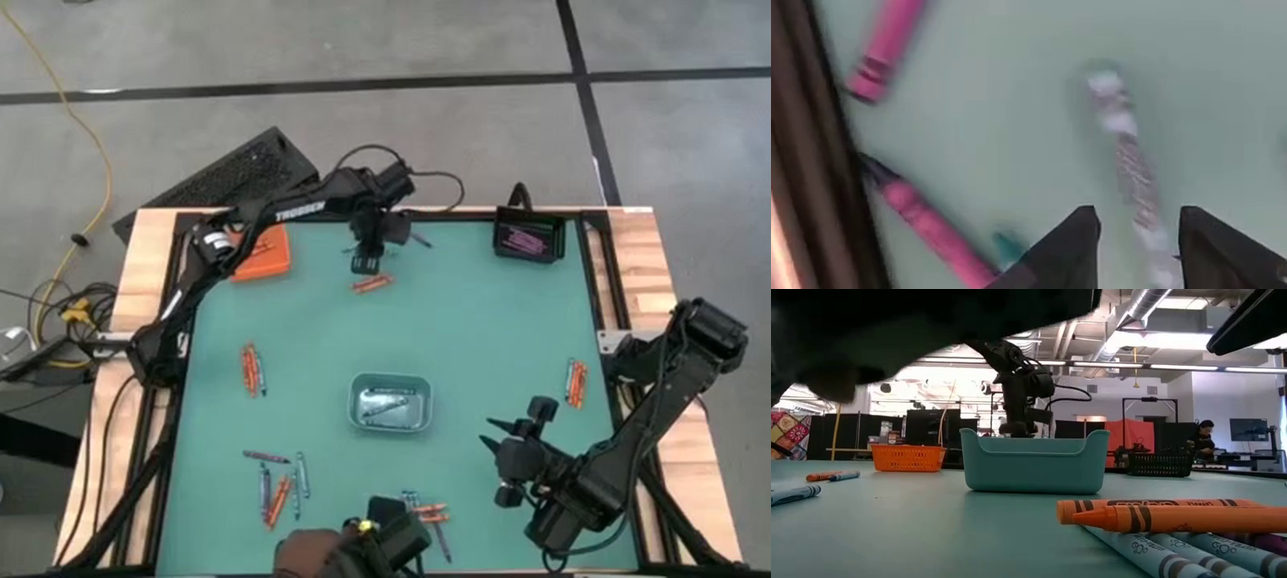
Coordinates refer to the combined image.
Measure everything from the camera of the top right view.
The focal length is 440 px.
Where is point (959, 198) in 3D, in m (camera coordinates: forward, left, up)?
(0.131, 0.020, -0.016)

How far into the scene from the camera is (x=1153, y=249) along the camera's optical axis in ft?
0.389

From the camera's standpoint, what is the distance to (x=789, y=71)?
0.130 m

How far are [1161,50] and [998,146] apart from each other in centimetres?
5.2

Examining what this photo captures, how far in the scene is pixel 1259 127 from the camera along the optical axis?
0.347 feet

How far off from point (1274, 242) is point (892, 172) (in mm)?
111

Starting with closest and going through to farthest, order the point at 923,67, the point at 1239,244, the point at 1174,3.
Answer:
the point at 1239,244, the point at 1174,3, the point at 923,67

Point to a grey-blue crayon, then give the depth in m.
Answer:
[1133, 181], 0.117 m

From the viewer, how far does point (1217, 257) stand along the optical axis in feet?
0.244

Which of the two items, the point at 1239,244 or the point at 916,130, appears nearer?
the point at 1239,244

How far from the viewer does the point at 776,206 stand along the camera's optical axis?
134 mm

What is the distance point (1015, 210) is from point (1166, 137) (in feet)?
0.157

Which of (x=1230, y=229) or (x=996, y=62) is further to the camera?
(x=996, y=62)

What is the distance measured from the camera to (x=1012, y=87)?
121 mm

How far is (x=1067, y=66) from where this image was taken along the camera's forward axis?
0.380 ft

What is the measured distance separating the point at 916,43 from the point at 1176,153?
7.7 centimetres

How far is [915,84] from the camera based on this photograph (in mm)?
128

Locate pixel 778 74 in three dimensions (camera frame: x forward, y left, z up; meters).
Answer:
(0.130, 0.067, 0.019)
